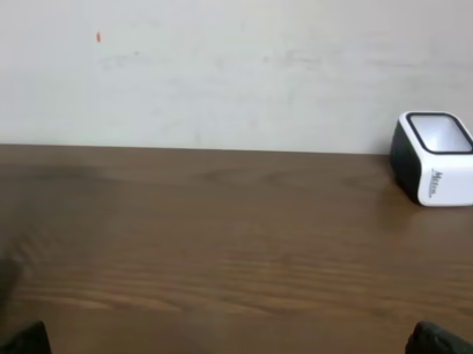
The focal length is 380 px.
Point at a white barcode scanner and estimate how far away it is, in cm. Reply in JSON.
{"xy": [440, 163], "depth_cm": 44.8}
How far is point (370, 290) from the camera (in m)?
0.343
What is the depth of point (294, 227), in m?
0.428
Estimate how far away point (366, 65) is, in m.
0.540
